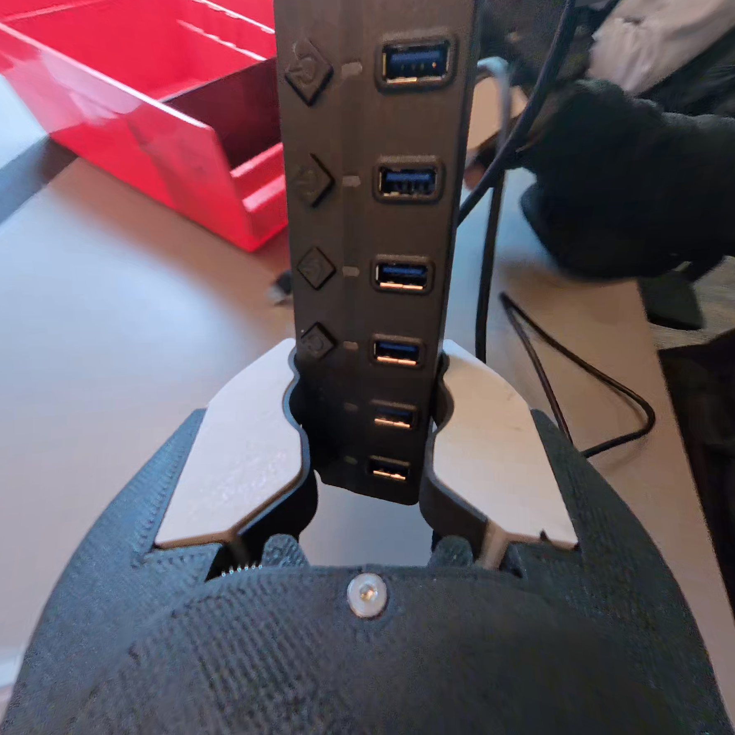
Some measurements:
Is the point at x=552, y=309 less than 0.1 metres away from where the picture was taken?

nope

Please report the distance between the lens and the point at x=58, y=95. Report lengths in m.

0.257

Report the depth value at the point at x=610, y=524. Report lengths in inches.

2.5

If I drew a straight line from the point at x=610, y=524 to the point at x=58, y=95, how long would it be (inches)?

16.5

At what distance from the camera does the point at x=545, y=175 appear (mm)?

306

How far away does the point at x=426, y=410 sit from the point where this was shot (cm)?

10.2

